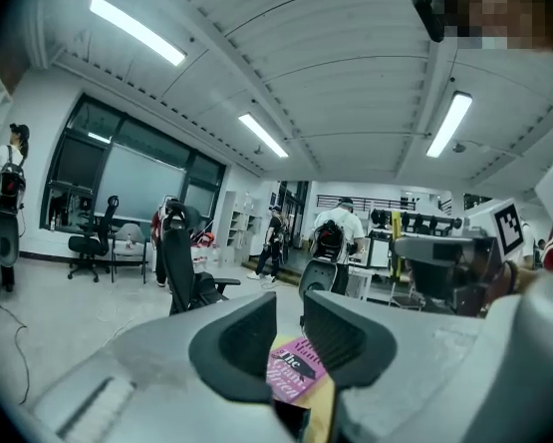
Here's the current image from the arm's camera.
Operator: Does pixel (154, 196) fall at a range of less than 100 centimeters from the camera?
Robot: No.
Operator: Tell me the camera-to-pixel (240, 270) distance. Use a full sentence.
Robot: The distance from the camera to pixel (240, 270) is 331 centimeters.
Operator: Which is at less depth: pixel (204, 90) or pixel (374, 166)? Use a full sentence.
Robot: Between pixel (204, 90) and pixel (374, 166), the one more in the foreground is pixel (204, 90).
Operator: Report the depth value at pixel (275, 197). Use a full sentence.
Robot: The range from the camera to pixel (275, 197) is 451 centimeters.
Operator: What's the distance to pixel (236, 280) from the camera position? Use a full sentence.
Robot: Looking through the camera, pixel (236, 280) is about 121 centimeters away.
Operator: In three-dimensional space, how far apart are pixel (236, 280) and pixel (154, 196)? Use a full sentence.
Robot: Measured point to point, pixel (236, 280) and pixel (154, 196) are 270 centimeters apart.
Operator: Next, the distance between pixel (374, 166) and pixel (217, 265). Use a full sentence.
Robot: The distance of pixel (374, 166) from pixel (217, 265) is about 411 centimeters.
